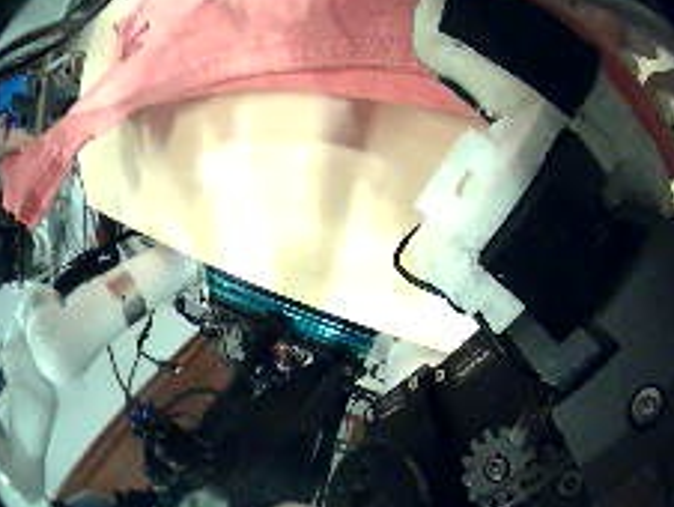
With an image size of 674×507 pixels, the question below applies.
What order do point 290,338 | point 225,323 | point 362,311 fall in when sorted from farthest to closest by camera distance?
point 225,323, point 290,338, point 362,311

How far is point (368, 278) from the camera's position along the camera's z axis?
230mm

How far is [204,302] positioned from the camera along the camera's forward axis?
16.64 inches

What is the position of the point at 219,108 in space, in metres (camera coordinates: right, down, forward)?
(-0.126, -0.157, 0.201)

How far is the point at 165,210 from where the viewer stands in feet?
0.942

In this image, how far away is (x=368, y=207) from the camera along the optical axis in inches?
7.88

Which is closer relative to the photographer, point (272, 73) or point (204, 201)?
point (272, 73)

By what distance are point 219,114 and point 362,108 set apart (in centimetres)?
15.5

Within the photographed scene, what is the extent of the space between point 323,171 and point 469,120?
0.131 metres

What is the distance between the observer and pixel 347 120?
0.175 metres

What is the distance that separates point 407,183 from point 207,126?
0.224 metres

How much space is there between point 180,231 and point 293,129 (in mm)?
234

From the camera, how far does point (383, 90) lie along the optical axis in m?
0.155

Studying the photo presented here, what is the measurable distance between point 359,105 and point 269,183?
11.3 cm

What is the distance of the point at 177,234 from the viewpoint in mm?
299

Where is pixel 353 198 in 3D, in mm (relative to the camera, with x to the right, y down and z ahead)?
(15, -50, 201)

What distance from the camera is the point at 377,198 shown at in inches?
7.65

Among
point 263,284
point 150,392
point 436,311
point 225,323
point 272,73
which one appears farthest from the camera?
point 150,392

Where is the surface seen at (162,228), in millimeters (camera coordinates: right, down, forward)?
(-282, -44, 306)

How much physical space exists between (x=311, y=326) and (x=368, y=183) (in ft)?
0.827

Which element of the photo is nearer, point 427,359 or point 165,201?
point 427,359

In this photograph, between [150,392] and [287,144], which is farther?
[150,392]

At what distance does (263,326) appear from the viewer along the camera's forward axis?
362 millimetres
